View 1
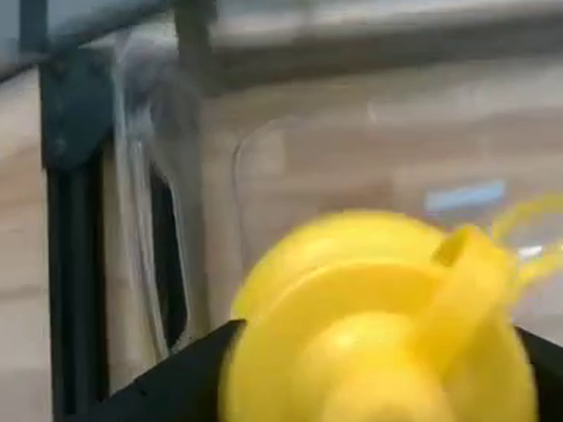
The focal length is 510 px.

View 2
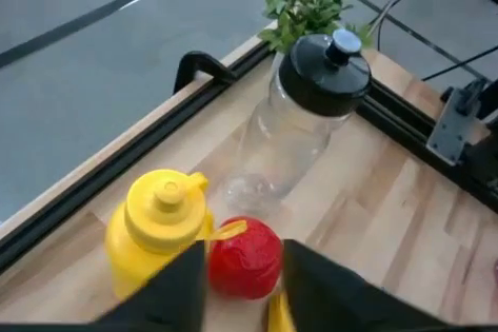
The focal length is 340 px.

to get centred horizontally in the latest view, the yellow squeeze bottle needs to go right.
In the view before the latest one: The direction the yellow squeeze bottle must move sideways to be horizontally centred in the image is left.
